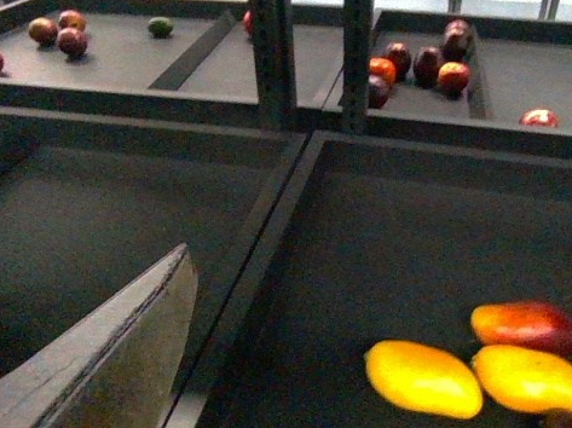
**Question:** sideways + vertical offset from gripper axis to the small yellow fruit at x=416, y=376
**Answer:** Move 66 millimeters right and 372 millimeters down.

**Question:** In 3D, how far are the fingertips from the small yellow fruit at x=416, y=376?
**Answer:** Close to 442 millimeters.

